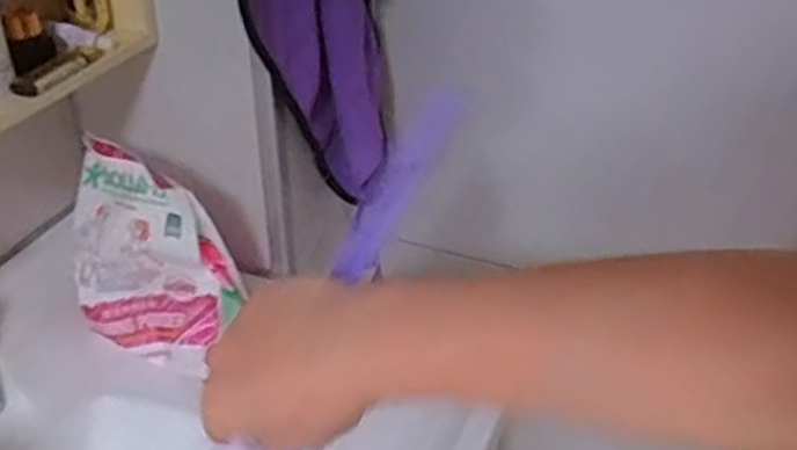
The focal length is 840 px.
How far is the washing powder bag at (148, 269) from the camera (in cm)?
72.8
